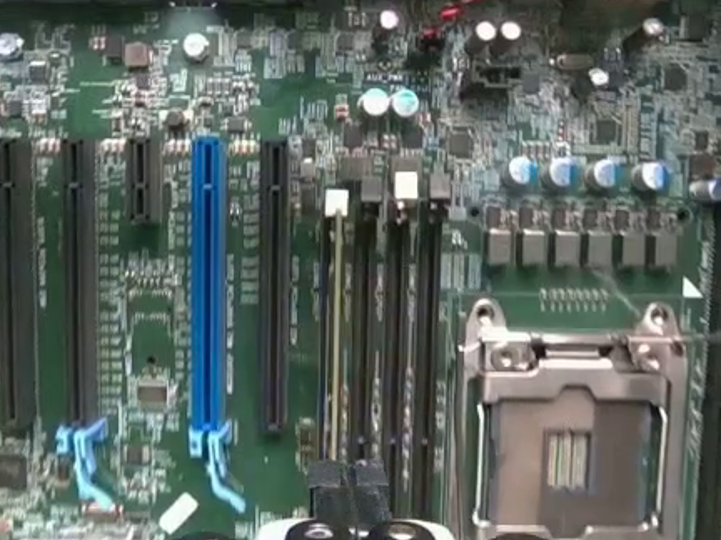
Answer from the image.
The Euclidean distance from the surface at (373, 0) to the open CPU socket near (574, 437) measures 15.1 cm.
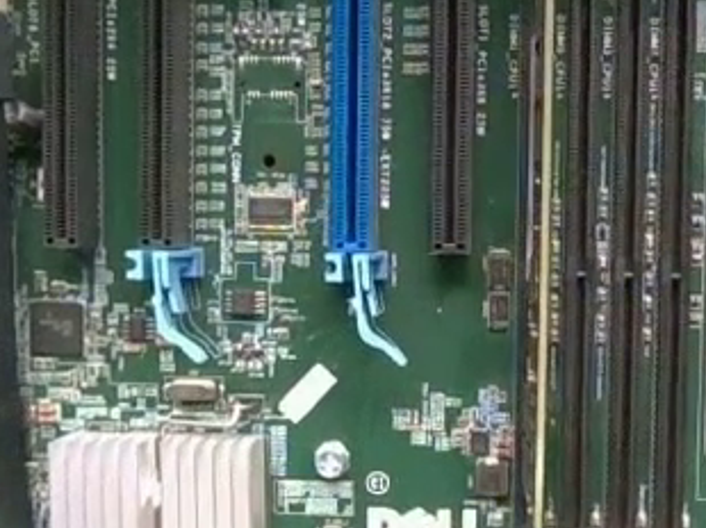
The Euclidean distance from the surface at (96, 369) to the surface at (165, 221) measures 3.8 cm.
